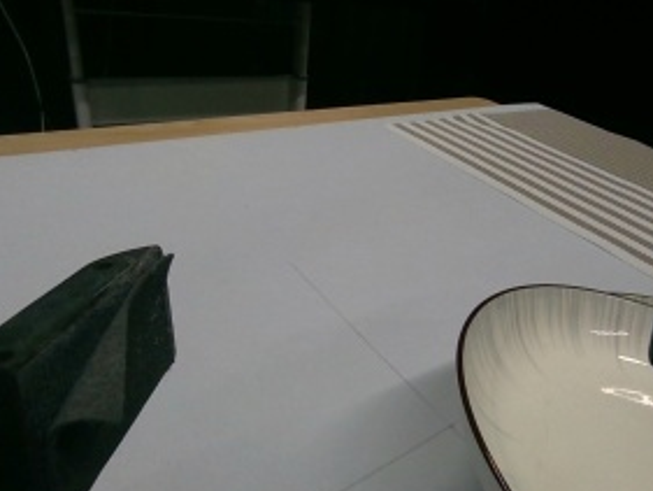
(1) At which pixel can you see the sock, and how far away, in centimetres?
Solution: I can't spot any sock.
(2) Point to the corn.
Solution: I don't see any corn in this image.
(3) What is the distance between the camera and the plate? (in centimetres)
Solution: around 20.6 cm
(4) what is distance of the point at x=591, y=254 to the camera
(in centimetres)
Solution: around 35.0 cm
